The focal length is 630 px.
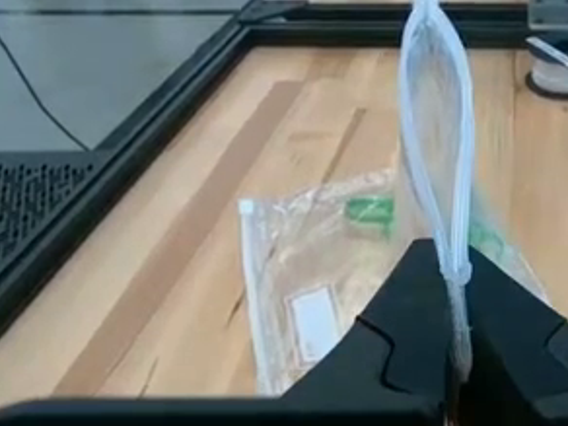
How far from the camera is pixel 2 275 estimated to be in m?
0.40

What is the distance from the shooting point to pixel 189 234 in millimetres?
426

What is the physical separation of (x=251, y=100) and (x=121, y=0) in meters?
2.88

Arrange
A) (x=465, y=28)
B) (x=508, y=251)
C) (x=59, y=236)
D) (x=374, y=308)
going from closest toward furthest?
(x=374, y=308) < (x=508, y=251) < (x=59, y=236) < (x=465, y=28)

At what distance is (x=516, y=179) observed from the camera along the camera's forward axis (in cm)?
41.1

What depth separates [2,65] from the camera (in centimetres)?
270.6

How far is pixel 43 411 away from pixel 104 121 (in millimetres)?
2242

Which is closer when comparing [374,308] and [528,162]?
[374,308]

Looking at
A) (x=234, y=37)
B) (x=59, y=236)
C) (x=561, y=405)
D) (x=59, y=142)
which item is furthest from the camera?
(x=59, y=142)

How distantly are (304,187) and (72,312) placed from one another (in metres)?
0.16

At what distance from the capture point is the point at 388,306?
0.254ft

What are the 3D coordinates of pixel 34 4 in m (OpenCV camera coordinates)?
(-1.236, -1.051, 3.315)

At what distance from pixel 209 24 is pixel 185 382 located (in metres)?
2.62

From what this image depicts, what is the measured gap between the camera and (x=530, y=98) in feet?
1.61

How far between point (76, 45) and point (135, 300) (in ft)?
8.64

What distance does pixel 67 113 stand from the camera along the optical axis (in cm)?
226.0

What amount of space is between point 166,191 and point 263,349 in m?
0.18

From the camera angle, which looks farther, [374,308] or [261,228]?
[261,228]

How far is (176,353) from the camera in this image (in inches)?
13.65

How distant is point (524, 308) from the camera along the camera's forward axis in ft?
0.24

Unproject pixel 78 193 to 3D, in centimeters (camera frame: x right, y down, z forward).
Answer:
(-13.5, -1.4, 44.9)

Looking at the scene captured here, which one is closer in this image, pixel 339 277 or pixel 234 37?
pixel 339 277

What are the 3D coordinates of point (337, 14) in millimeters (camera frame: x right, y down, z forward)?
(57, -210, 655)
